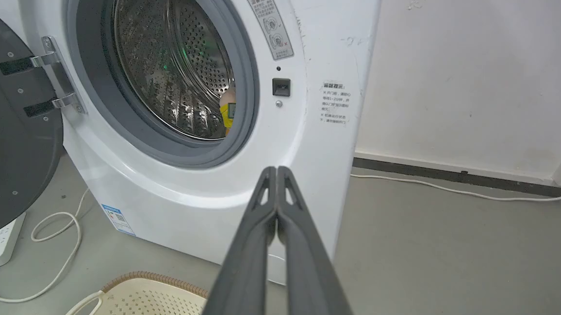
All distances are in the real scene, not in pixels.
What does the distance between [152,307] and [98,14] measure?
1.886 ft

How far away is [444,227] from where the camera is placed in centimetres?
69.3

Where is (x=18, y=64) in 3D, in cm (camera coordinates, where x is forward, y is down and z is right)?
(34.7, -15.2, -42.3)

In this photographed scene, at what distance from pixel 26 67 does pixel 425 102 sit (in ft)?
3.09

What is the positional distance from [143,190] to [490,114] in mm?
950

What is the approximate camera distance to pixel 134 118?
1.525 ft

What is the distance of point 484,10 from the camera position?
0.58 meters

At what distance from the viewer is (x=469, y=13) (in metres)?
0.59

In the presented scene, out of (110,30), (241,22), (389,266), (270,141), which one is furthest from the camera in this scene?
(389,266)

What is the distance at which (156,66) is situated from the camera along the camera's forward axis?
48.7 centimetres

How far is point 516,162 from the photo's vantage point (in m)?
0.74

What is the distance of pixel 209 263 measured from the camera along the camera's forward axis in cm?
61.3

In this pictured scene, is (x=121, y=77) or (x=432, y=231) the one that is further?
(x=432, y=231)

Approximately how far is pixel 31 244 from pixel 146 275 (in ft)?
1.86

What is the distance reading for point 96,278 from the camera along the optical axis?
586 millimetres

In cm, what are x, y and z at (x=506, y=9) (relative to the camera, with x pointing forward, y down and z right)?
(56.1, -35.7, 54.4)

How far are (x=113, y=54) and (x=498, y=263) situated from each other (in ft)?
3.28

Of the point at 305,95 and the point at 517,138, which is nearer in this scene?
the point at 305,95

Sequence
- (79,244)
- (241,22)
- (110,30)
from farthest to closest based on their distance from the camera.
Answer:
1. (79,244)
2. (110,30)
3. (241,22)

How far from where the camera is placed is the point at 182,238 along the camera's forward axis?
0.56 metres

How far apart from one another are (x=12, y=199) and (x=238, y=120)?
0.46m

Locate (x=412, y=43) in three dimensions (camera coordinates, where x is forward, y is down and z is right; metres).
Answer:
(0.665, -0.317, 0.366)
